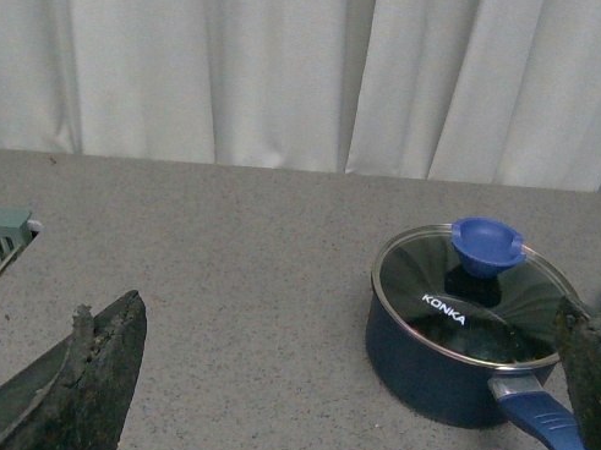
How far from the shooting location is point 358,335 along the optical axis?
0.466 metres

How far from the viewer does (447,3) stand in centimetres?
60.4

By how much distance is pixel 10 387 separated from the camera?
7.1cm

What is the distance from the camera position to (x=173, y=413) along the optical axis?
15.13 inches

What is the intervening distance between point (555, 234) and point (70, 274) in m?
0.593

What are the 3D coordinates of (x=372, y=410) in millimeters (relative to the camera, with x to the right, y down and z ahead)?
(59, 152, 401)

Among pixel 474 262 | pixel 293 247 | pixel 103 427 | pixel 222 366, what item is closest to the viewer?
pixel 103 427

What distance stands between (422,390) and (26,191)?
55.9 centimetres

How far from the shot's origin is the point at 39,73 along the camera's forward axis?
67.3 centimetres

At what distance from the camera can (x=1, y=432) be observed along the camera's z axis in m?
0.063

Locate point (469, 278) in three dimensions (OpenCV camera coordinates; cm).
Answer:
(14.5, 4.6, 42.0)

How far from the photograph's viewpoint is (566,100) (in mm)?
657

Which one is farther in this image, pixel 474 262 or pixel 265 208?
pixel 265 208

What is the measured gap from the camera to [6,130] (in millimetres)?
718

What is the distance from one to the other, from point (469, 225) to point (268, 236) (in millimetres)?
261

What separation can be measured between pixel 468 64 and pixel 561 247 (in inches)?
10.31

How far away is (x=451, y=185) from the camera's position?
28.64 inches

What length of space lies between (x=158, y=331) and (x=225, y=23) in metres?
0.403

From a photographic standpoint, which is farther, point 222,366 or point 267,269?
point 267,269

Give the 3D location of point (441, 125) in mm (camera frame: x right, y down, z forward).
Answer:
(201, -142, 695)

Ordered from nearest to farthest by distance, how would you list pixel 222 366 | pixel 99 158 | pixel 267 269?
pixel 222 366, pixel 267 269, pixel 99 158

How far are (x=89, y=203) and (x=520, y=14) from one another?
0.588 meters

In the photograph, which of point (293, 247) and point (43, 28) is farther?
point (43, 28)
